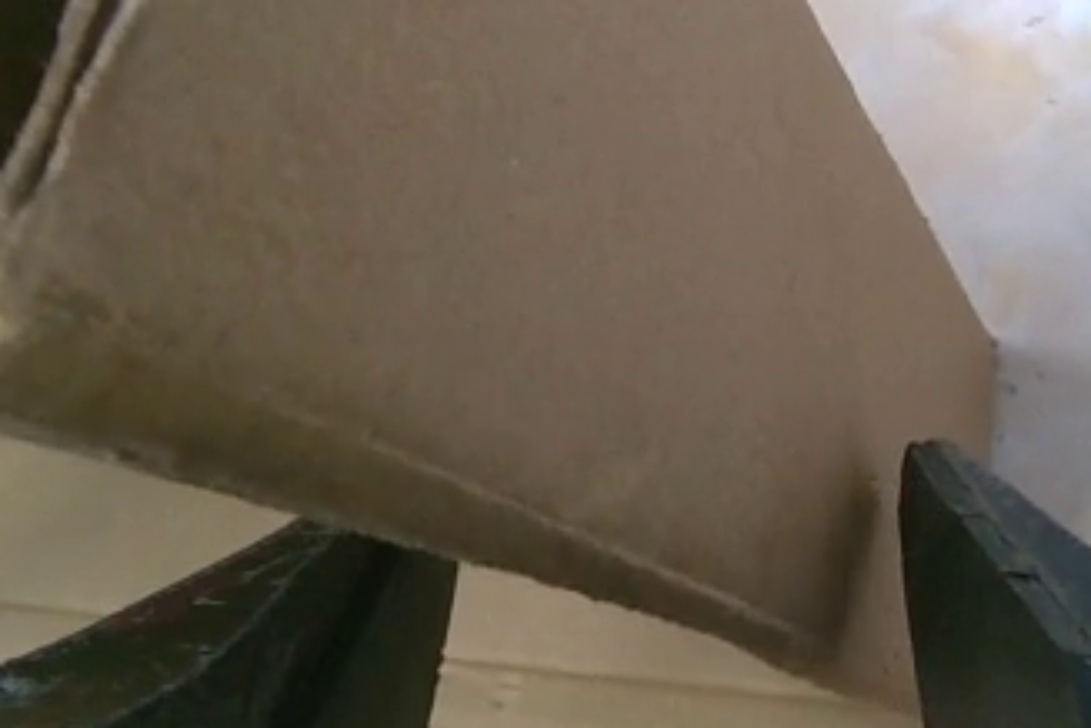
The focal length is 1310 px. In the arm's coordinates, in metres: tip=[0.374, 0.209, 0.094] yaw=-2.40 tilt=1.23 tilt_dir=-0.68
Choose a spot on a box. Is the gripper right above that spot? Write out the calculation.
Box: pixel (445, 202)
Spot straight below the gripper: (668, 482)
Gap right in the picture ≈ 0.017 m (as if seen from straight overhead; perspective puts the point's pixel left of the landing spot)
Gap up in the picture ≈ 0.002 m
Picture right, in the arm's axes = (cos(yaw), sin(yaw)) = (cos(-2.40), sin(-2.40)) = (-0.737, -0.675)
Picture up, in the arm's axes = (-sin(yaw), cos(yaw)) = (0.675, -0.737)
Move = gap right × picture right + gap up × picture up = 0.017 × (-0.737, -0.675) + 0.002 × (0.675, -0.737) = (-0.011, -0.013) m
New position = tip + move = (0.374, 0.209) + (-0.011, -0.013) = (0.363, 0.196) m
Distance to move = √((-0.011)² + (-0.013)²) = 0.017 m
Lined up (within 0.02 m)? 0.017 < 0.02, so yes
